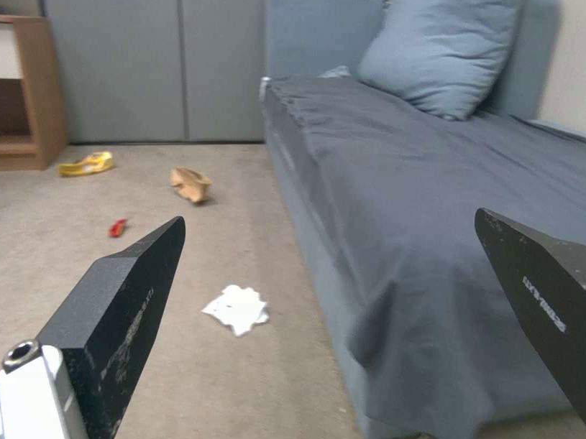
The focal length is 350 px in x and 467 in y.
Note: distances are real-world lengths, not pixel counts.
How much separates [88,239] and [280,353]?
65.1 cm

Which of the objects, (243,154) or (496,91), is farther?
(243,154)

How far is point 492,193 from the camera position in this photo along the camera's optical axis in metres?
0.525

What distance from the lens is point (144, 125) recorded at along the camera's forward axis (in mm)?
1639

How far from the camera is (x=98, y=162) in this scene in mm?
1399

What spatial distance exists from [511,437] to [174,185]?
43.56 inches

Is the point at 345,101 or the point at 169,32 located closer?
the point at 345,101

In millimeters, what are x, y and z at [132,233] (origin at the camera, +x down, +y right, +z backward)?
(30, -473, -1043)

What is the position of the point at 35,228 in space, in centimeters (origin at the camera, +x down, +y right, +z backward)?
(2.0, -75.2, -103.6)

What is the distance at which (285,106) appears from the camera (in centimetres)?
94.7

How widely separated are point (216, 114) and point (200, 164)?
0.901 ft

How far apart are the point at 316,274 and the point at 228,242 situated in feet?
1.064

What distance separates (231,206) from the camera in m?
1.194

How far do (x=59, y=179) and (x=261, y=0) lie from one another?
0.978m

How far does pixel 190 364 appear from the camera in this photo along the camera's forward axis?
66.5cm

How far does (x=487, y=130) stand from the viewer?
852 millimetres

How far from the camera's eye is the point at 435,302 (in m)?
0.391

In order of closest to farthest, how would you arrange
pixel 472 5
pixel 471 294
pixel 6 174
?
pixel 471 294 → pixel 472 5 → pixel 6 174

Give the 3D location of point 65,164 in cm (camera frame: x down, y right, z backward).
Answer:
(-15.9, -87.2, -135.4)

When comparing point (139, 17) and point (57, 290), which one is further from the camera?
point (139, 17)

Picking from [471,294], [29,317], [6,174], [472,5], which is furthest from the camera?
[6,174]

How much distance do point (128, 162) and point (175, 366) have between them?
3.357 ft

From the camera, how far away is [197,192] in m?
1.193
